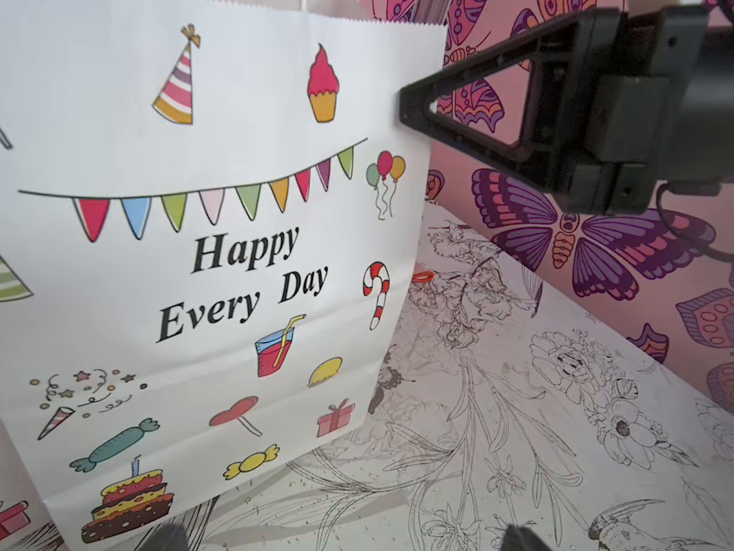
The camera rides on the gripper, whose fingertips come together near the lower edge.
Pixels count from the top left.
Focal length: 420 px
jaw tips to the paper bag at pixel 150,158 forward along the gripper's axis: 92mm
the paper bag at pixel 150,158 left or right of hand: left
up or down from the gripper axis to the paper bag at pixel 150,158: up
